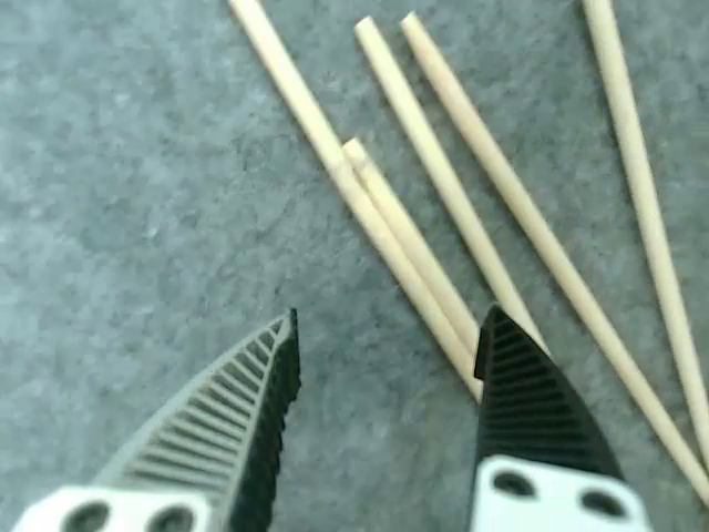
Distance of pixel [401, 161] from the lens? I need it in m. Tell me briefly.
Somewhere near 0.129 meters.
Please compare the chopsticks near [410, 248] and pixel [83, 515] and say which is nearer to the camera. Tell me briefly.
Should be pixel [83, 515].
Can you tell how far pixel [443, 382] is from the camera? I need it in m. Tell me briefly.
Around 0.146 meters.
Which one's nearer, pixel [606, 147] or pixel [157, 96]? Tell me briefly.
Pixel [157, 96], it seems.
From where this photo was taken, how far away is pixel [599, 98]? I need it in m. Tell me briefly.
Looks like 0.135 meters.
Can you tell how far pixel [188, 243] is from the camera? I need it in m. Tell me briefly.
Depth: 0.124 meters.
